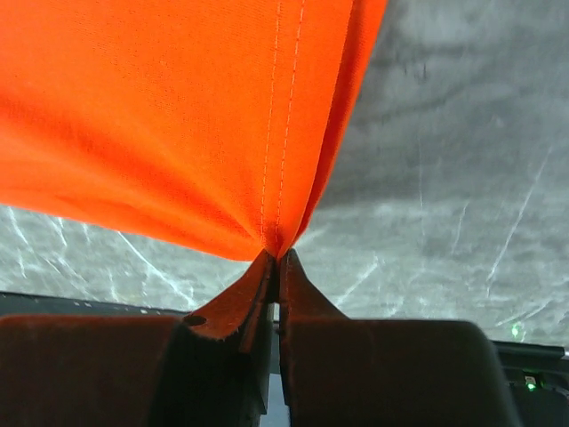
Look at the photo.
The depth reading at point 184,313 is 0.283 m.
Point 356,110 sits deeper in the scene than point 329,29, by 0.027 m.
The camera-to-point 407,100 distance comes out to 0.117 m.
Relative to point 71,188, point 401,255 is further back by 0.028 m.
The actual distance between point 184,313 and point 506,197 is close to 0.242 m.
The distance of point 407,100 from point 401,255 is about 0.090 m.
